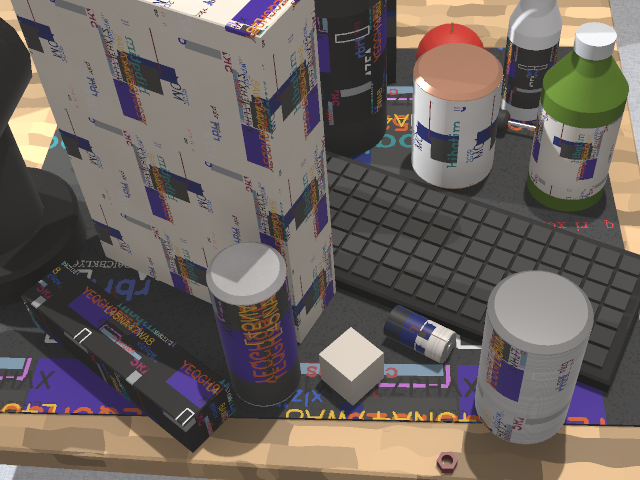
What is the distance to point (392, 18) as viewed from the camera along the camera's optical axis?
849mm

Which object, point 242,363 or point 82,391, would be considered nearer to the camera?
point 242,363

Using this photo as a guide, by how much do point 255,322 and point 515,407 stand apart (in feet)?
0.600

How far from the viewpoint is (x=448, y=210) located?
769 mm

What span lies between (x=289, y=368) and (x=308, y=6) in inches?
10.26

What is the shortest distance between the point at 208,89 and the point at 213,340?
0.244 m

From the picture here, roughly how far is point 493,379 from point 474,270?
0.469 feet

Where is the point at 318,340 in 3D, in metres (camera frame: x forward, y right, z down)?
(0.710, -0.001, 0.079)

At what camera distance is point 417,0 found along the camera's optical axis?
3.290 feet

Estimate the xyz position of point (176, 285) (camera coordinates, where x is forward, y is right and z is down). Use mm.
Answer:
(748, -119, 38)

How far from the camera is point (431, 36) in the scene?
33.94 inches

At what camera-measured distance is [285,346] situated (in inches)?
24.70

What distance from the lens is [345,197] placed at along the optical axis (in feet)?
2.578

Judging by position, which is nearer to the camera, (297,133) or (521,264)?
(297,133)

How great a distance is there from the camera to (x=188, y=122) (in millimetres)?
577

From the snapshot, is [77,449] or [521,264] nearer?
[77,449]

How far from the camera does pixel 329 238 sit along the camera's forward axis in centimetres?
68.4
